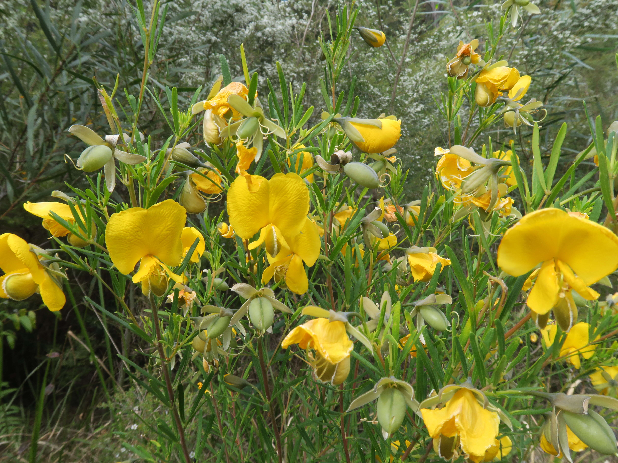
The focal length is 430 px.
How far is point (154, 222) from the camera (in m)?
0.141
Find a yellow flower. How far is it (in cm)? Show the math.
Location: (148, 244)
Endpoints: (147, 294), (149, 208)
Size in the image = sqrt((149 - 147)**2 + (294 - 208)**2) = 86 px
Actual size ~ 2.9 cm
Depth = focal length * actual size / size in the image = 430 * 2.9 / 86 = 14.5 cm
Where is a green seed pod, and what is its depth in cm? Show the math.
Location: (391, 409)
Endpoints: (389, 433), (392, 388)
Size in the image = sqrt((392 - 389)**2 + (433 - 388)**2) = 45 px
Actual size ~ 1.3 cm
Depth = focal length * actual size / size in the image = 430 * 1.3 / 45 = 12.4 cm
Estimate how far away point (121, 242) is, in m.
0.139
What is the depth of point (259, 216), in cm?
14.4
